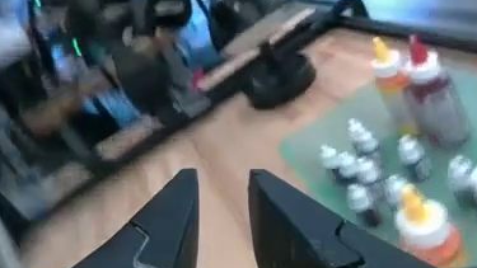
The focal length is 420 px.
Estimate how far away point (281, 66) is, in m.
0.71
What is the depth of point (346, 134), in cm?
47.0
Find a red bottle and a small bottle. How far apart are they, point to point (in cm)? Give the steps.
Red bottle: pixel (435, 103), depth ≈ 38.9 cm
Small bottle: pixel (415, 161), depth ≈ 38.5 cm
Gap in the image plane ≈ 5.9 cm
Depth gap = 38.9 - 38.5 = 0.4 cm
Straight-line distance = √(gap in the image plane² + depth gap²) = √(5.9² + 0.4²) = 5.9 cm
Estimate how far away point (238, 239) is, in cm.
46.2
